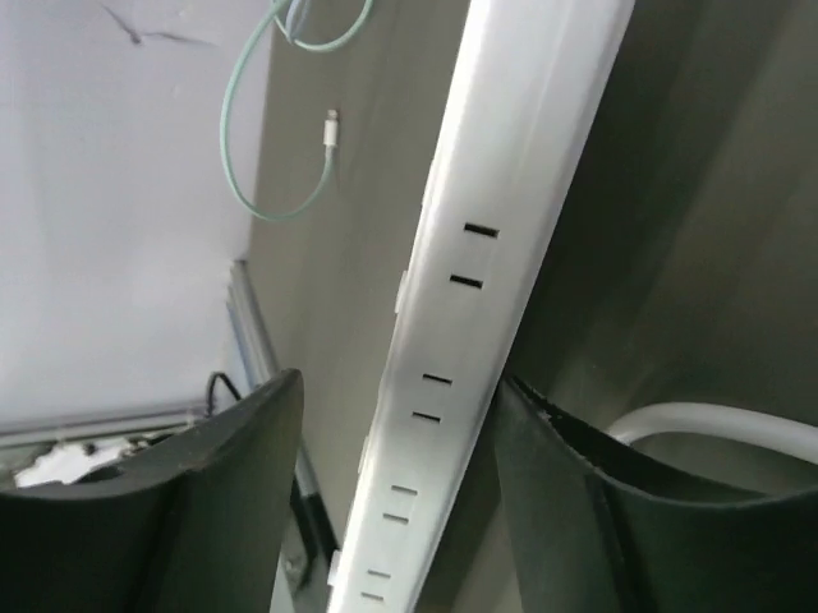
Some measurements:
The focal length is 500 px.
the white plastic power strip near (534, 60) separation from fingertips ... 91 mm
